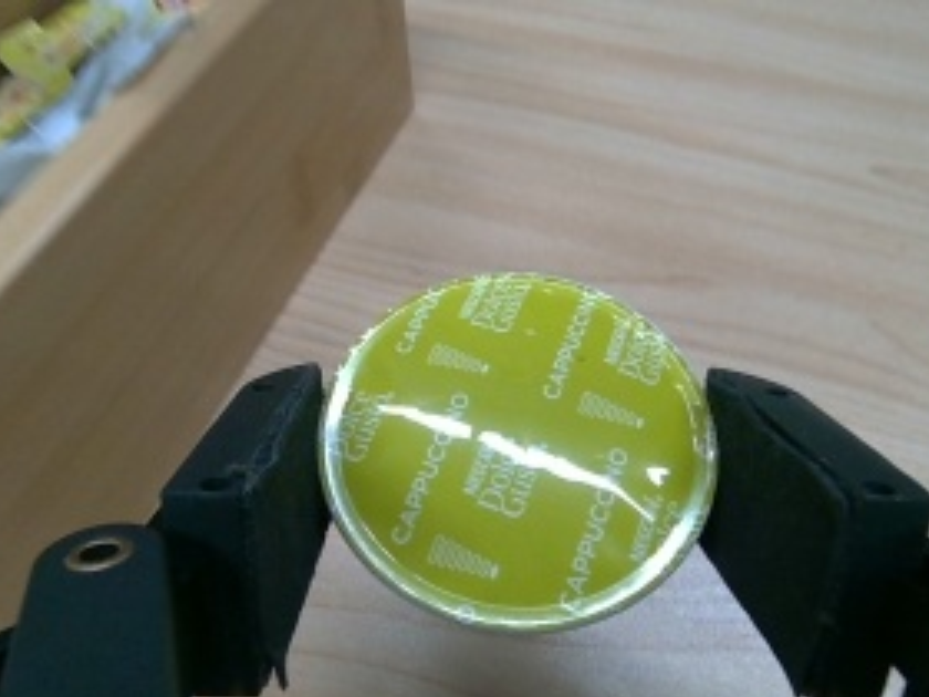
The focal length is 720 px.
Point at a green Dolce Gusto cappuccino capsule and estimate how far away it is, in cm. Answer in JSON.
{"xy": [519, 456], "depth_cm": 8.1}
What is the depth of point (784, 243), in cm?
20.9
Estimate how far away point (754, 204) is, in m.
0.22
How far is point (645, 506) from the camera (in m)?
0.08
